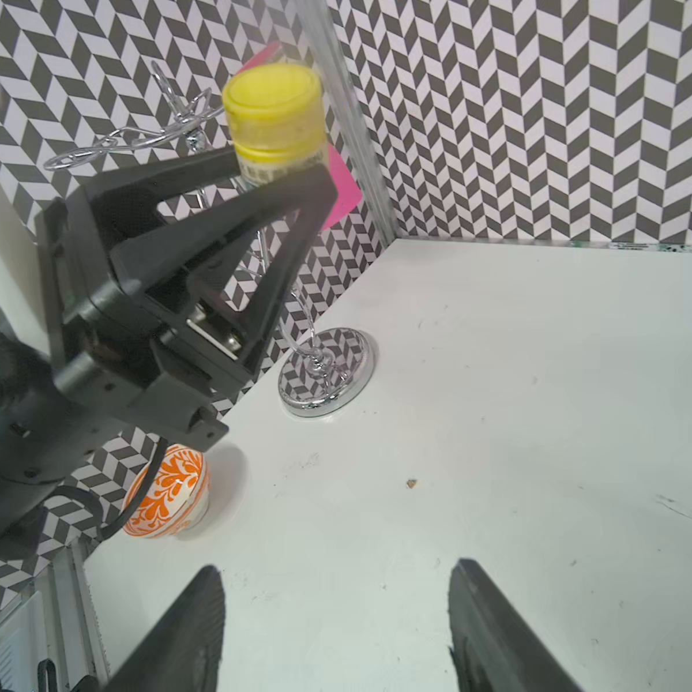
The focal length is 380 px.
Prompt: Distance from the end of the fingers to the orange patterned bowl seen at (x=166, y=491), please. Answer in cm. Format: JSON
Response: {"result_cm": 44.2}

